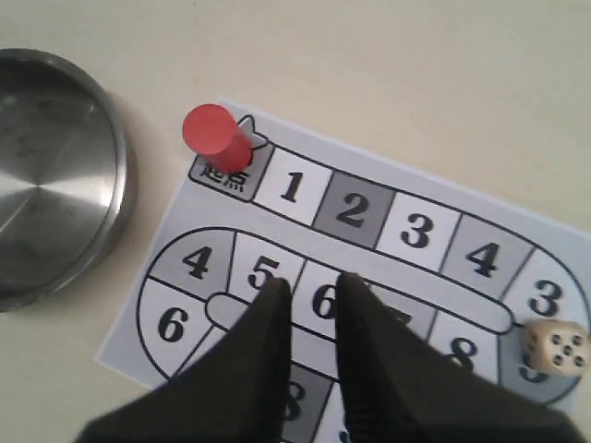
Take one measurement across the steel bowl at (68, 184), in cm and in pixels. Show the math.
Actual size ≈ 15.1 cm
Edges: (68, 61), (68, 283)
Size in the image = 283 - 61 = 222 px
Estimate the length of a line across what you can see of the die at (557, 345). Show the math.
Actual size ≈ 3.2 cm
Edges: (557, 320), (557, 375)
Size in the image = 375 - 320 = 55 px
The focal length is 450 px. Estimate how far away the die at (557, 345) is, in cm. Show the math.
Distance = focal length · actual size / size in the image = 450 · 3.2 / 55 = 26.2 cm
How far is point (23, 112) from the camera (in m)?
0.359
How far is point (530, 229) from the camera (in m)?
0.309
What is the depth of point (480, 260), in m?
0.308
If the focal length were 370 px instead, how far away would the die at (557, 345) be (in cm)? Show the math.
Distance = focal length · actual size / size in the image = 370 · 3.2 / 55 = 21.5 cm
